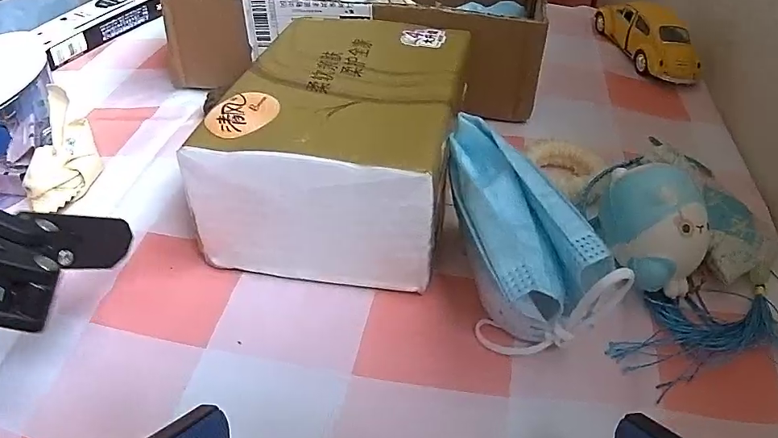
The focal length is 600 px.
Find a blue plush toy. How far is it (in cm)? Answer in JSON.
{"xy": [652, 219], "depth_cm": 22.0}
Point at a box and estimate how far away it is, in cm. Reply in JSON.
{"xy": [312, 172], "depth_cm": 20.2}
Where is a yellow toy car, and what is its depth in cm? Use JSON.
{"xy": [647, 33], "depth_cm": 39.3}
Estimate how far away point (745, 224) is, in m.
0.248
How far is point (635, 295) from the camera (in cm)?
24.0
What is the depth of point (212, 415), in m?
0.120
